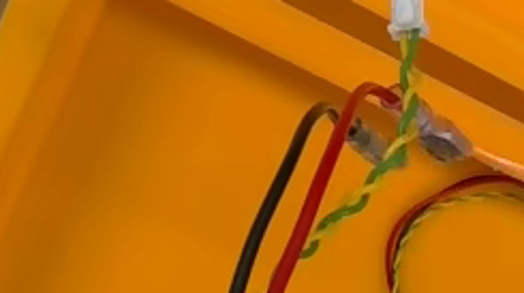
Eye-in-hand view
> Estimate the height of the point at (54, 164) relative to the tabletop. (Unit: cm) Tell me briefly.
It's 0.0 cm up.
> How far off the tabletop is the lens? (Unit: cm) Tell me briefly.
The camera is at 32.0 cm.
